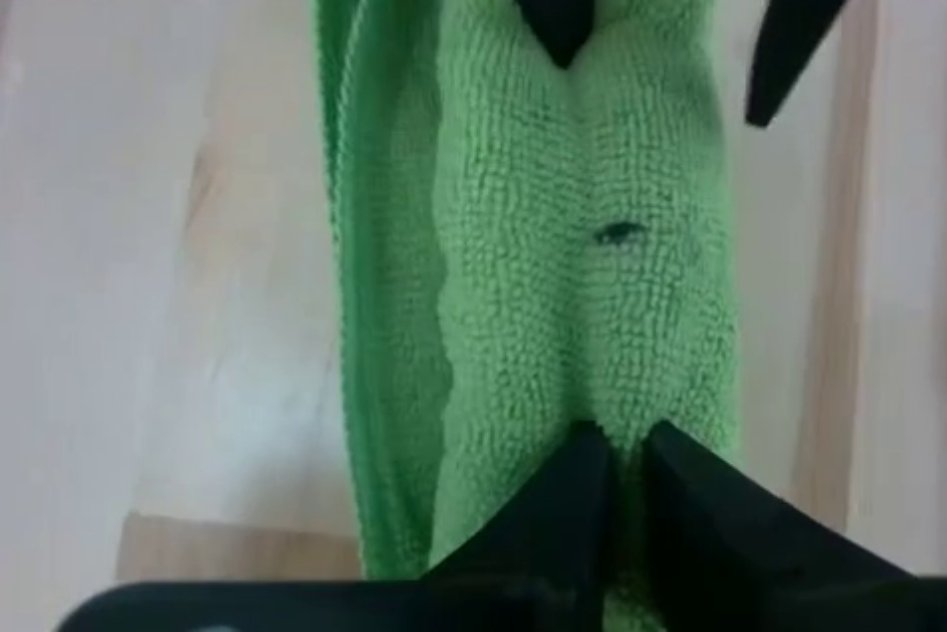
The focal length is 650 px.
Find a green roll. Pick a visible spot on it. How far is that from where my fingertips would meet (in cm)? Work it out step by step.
Where the fingertips would meet: at (619, 452), depth ≈ 11.0 cm
Green roll: at (603, 405), depth ≈ 10.0 cm
Forward = object depth - fingertip depth = 10.0 - 11.0 = -1.0 cm
Right of the fingertips ≈ -0.3 cm
Down from the fingertips ≈ -0.9 cm
Straight-line distance = √(forward² + right² + down²) = √((-1.0)² + (-0.3)² + (-0.9)²) = 1.4 cm
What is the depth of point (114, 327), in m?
0.119
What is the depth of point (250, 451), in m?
0.121
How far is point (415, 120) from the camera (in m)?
0.119
